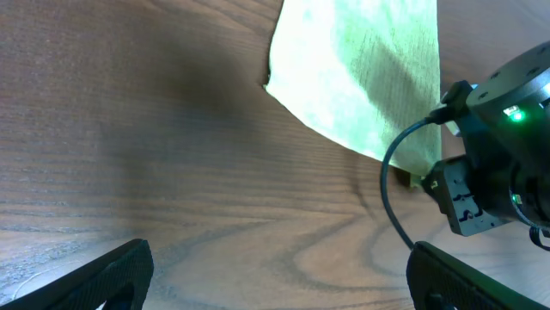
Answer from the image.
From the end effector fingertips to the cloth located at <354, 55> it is 12in.
